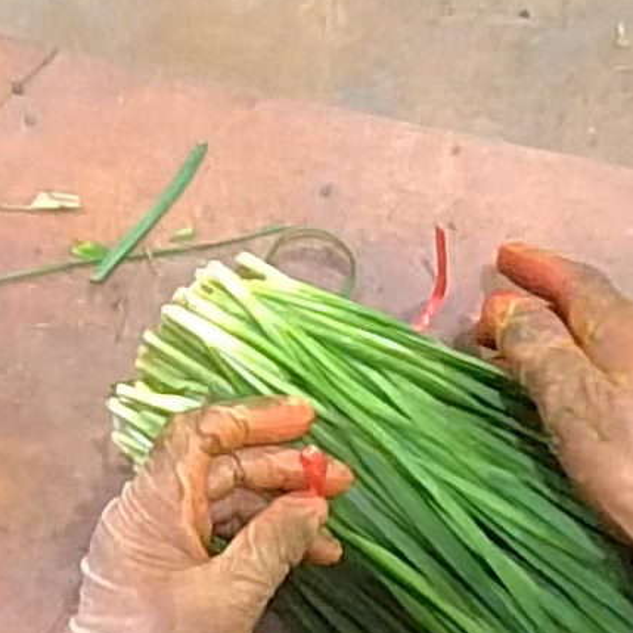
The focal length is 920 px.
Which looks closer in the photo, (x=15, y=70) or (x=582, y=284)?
(x=582, y=284)

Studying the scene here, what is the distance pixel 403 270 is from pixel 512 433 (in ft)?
0.370

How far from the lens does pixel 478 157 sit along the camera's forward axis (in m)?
0.487

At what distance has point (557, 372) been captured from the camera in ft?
1.201

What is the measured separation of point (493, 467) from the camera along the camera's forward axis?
392mm

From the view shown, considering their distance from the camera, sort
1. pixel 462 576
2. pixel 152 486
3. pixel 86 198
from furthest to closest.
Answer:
pixel 86 198, pixel 462 576, pixel 152 486

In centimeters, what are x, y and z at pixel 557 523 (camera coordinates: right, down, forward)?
(10.3, 8.9, 38.7)

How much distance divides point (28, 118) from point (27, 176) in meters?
0.030

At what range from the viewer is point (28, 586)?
1.527 feet

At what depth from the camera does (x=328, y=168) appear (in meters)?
0.489

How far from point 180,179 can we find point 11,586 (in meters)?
0.228

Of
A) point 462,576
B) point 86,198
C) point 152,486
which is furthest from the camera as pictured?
point 86,198

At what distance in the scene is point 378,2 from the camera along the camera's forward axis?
2.582ft

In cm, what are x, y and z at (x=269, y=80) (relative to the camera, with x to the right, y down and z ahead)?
(-3.8, -18.7, 77.7)

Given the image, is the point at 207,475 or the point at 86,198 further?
the point at 86,198

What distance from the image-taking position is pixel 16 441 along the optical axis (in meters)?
0.473

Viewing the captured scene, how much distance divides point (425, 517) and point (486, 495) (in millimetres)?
27

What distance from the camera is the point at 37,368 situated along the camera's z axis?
1.569 ft

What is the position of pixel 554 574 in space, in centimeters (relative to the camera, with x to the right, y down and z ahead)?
(10.1, 11.0, 38.3)

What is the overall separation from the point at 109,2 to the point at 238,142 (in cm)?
35.0

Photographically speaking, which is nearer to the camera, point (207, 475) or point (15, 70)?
point (207, 475)

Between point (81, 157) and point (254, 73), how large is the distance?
31.7cm

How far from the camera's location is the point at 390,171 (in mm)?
487
